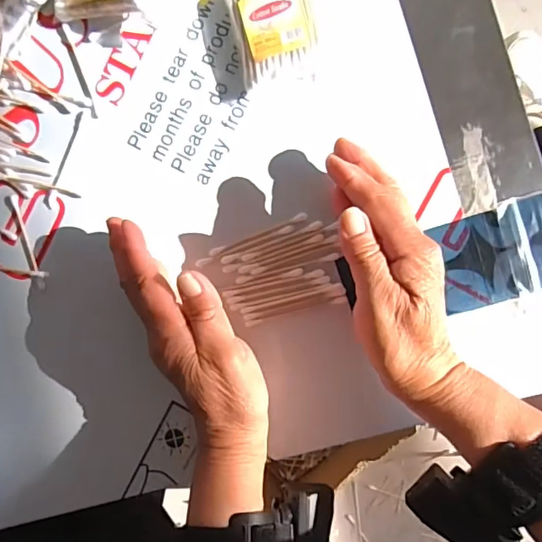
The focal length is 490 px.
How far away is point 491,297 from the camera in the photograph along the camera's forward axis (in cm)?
33.1

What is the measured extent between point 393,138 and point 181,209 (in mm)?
156

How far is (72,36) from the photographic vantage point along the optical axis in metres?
0.362

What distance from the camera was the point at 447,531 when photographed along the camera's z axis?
11.07 inches

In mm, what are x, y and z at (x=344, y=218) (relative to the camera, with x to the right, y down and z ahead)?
(41, -29, 277)

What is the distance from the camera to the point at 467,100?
332 millimetres

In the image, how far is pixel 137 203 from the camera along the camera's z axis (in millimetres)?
358

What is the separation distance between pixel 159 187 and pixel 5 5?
17.2 cm

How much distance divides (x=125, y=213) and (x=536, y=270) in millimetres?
282

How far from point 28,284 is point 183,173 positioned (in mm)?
143

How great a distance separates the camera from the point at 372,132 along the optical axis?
345 mm

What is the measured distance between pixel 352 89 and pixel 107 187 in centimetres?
18.8

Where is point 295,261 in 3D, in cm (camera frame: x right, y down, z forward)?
(1.7, -0.7, 34.4)

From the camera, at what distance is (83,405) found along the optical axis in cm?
36.5

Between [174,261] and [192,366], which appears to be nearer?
[192,366]

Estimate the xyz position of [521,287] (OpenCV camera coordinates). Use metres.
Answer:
(0.164, 0.011, 0.326)

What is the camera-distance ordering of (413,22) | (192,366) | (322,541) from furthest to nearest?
1. (413,22)
2. (322,541)
3. (192,366)

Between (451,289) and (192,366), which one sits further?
(451,289)

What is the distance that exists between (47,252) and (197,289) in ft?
0.494

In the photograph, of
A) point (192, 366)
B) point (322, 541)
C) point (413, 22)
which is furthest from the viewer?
point (413, 22)

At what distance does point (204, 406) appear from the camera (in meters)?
0.280

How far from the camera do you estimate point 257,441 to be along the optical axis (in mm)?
289
